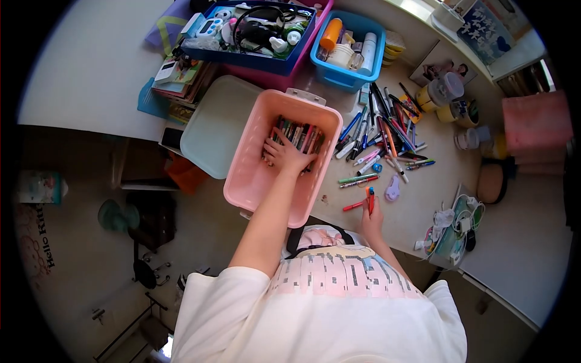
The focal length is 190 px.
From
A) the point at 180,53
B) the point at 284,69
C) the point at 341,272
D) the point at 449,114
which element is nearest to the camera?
the point at 341,272

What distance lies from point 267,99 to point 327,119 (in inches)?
6.60

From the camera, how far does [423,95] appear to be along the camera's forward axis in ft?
1.651

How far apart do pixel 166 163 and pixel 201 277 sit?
1.132m

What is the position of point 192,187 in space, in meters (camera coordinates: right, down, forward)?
(-0.734, 0.030, 1.173)

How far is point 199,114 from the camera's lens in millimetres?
535

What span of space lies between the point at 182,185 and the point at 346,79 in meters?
1.200

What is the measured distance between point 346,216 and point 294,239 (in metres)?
0.240

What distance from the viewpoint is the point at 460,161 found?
570 millimetres

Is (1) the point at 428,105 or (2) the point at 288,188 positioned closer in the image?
(2) the point at 288,188

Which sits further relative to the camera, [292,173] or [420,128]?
[420,128]

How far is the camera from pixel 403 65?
1.809ft

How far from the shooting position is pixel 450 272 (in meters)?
1.059

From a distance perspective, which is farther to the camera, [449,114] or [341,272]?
[449,114]

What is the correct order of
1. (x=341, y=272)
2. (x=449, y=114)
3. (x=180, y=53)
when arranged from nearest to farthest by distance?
(x=341, y=272)
(x=180, y=53)
(x=449, y=114)

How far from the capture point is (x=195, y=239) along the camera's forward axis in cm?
140.1

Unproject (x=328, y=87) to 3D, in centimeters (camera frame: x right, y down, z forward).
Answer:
(11.1, -32.5, 56.2)

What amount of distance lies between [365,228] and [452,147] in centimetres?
55.6

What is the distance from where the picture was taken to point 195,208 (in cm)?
136.5

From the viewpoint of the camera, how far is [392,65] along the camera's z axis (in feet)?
1.813

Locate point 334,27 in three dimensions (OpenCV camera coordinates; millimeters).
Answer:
(115, -466, 402)

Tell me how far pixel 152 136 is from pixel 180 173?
582mm

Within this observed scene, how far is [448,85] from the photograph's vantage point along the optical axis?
368 mm
